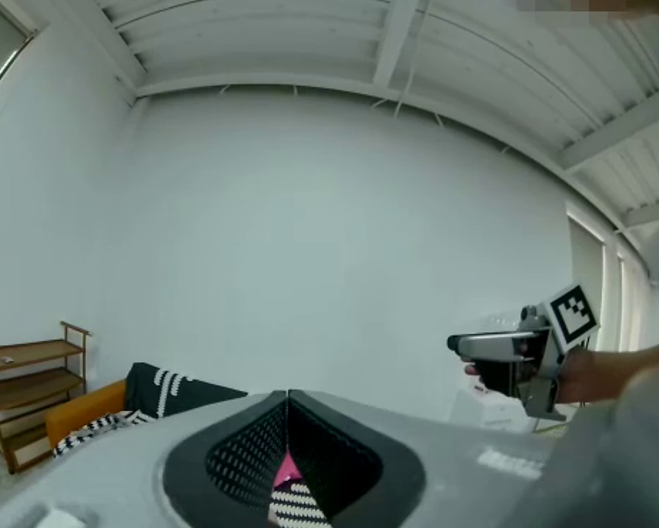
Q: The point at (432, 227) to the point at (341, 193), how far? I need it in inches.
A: My estimate is 25.9 in.
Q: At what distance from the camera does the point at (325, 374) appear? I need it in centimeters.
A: 118.3 cm from the camera.
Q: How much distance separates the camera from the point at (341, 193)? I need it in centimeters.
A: The camera is 138.3 cm from the point at (341, 193).
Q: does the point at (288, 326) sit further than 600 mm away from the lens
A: Yes
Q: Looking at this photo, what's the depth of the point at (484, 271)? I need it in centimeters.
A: Its depth is about 147.8 cm.
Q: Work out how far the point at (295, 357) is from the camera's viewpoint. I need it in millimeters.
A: Its depth is about 1174 mm.
